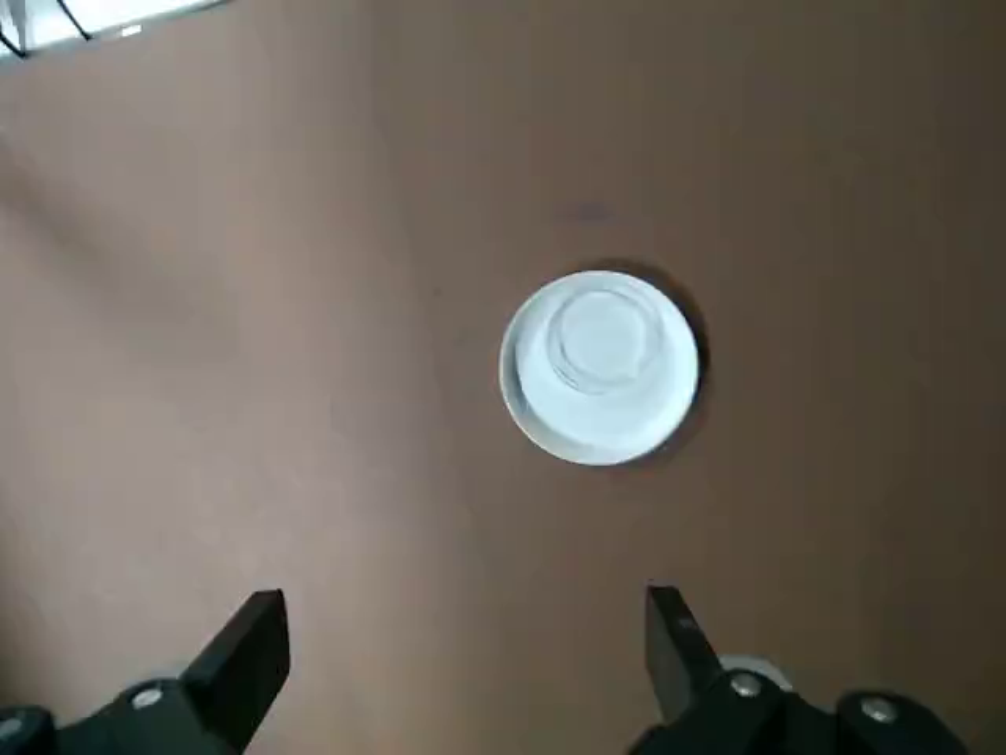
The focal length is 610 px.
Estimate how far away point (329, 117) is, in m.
0.573
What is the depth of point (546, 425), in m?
0.603
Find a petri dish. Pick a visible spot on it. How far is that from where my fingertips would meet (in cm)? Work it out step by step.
Where the fingertips would meet: at (471, 593), depth ≈ 15.6 cm
Petri dish: at (599, 340), depth ≈ 58.7 cm
Ahead = object depth - fingertip depth = 58.7 - 15.6 = 43.1 cm
Right of the fingertips ≈ 9.9 cm
Down from the fingertips ≈ -9.3 cm
Total distance = sqrt(ahead^2 + right^2 + down^2) = sqrt(43.1^2 + 9.9^2 + (-9.3)^2) = 45.2 cm
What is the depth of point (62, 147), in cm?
59.6
